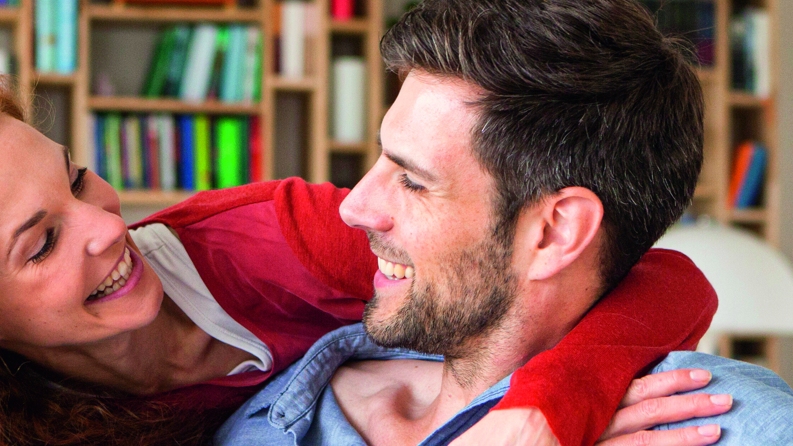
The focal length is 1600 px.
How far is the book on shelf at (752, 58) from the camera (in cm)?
528.5
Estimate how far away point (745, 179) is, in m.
5.234
